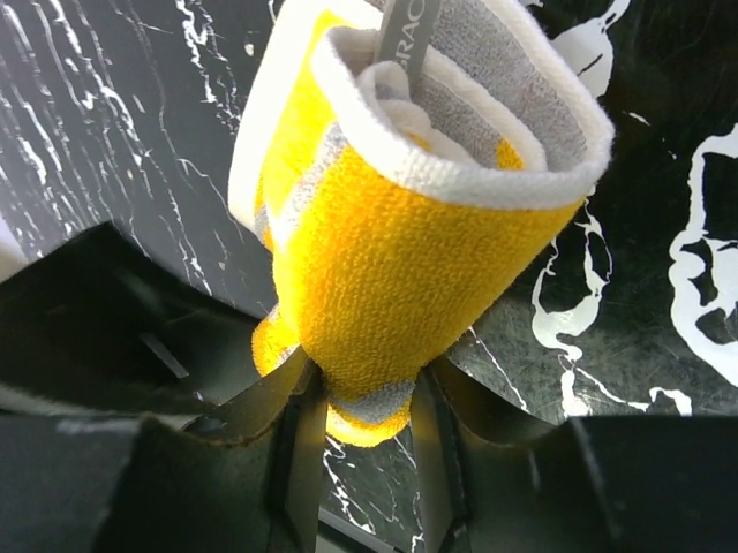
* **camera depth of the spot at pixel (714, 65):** 0.092 m.
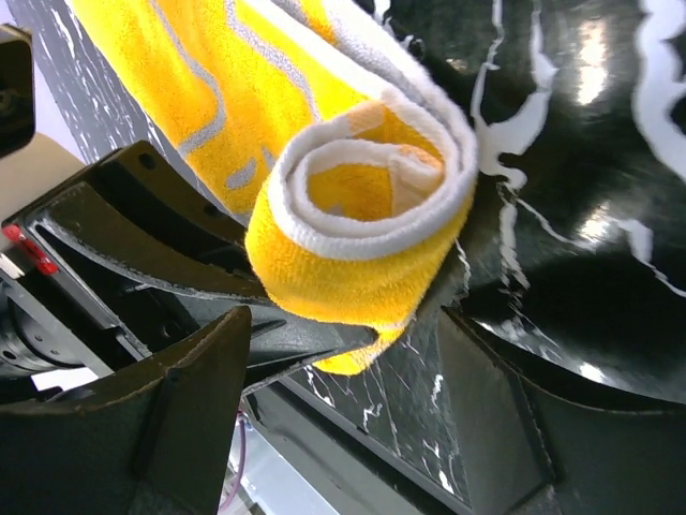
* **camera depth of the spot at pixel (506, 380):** 0.085 m.
